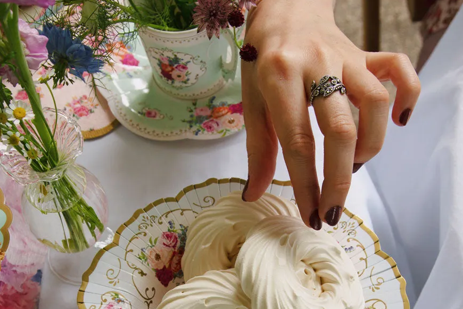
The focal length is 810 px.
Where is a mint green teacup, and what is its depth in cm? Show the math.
Pixel: (190, 61)
Opposite edges: (144, 48), (234, 70)
Span in pixels = √((234 - 144)² + (70 - 48)²) = 93 px
Real span ≈ 6.1 cm
Depth = focal length · real span / span in pixels = 810 · 6.1 / 93 = 53.1 cm
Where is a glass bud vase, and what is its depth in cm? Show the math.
Pixel: (60, 196)
Opposite edges: (43, 110), (80, 281)
Span in pixels = √((80 - 43)² + (281 - 110)²) = 175 px
Real span ≈ 10.1 cm
Depth = focal length · real span / span in pixels = 810 · 10.1 / 175 = 46.7 cm
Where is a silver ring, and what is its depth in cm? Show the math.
Pixel: (326, 88)
Opposite edges: (309, 94), (341, 82)
Span in pixels = √((341 - 309)² + (94 - 82)²) = 34 px
Real span ≈ 1.8 cm
Depth = focal length · real span / span in pixels = 810 · 1.8 / 34 = 42.9 cm
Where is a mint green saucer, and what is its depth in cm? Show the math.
Pixel: (170, 108)
Opposite edges: (98, 88), (243, 123)
Span in pixels = √((243 - 98)² + (123 - 88)²) = 149 px
Real span ≈ 10.2 cm
Depth = focal length · real span / span in pixels = 810 · 10.2 / 149 = 55.4 cm
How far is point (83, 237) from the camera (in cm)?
49.3
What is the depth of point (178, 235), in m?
0.490
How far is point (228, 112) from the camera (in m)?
0.554
